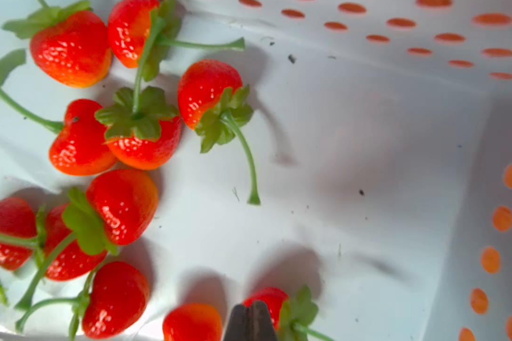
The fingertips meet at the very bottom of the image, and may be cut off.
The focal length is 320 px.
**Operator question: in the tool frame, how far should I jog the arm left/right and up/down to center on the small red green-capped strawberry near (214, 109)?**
Left: 1.4 centimeters, up: 4.7 centimeters

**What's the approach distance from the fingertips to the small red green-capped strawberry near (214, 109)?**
4.4 centimeters

